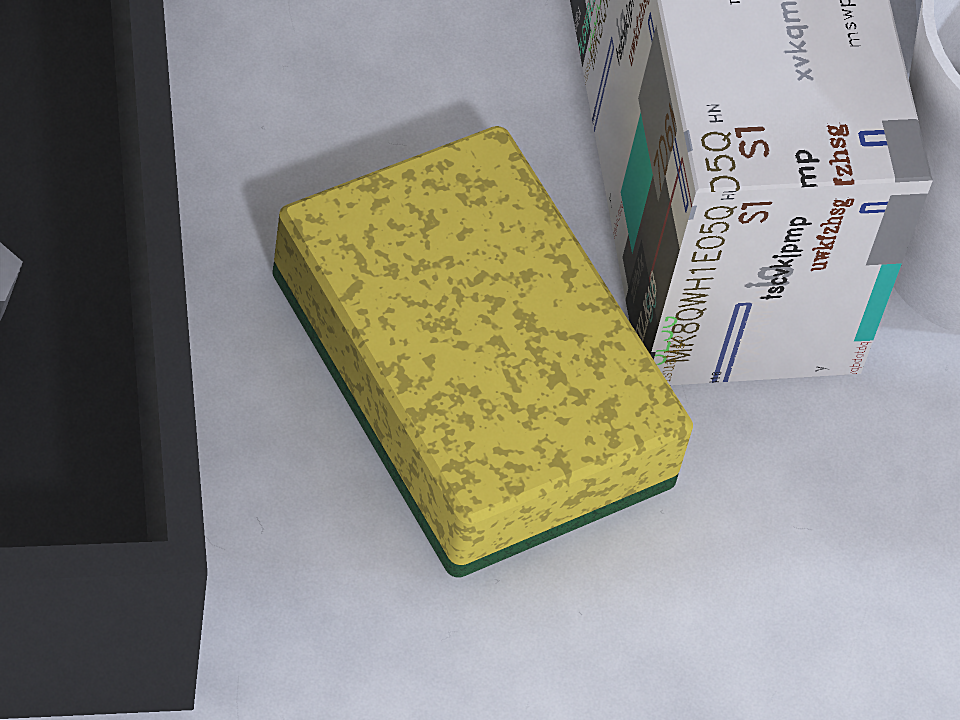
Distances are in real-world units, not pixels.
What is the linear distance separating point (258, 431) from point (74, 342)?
0.185 ft

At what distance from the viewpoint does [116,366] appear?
40.69 inches

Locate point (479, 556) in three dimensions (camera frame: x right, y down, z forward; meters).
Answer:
(0.000, 0.052, 1.007)

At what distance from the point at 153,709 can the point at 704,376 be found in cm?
18.4

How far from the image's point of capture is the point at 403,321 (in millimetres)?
1017

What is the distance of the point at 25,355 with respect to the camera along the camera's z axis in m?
1.032

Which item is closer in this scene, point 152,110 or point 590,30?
point 152,110

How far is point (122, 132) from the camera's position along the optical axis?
41.77 inches

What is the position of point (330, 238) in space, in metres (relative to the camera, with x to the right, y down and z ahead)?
(-0.041, -0.033, 1.028)

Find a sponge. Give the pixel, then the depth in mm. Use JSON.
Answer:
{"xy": [479, 350], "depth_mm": 1014}

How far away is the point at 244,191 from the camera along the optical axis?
1072 millimetres

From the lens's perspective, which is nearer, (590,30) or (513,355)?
(513,355)

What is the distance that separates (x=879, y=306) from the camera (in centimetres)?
103.2

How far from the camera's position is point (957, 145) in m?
0.997

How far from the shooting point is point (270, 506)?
3.344 ft

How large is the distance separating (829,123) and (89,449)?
217 millimetres

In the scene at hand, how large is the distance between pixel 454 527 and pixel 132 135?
137mm
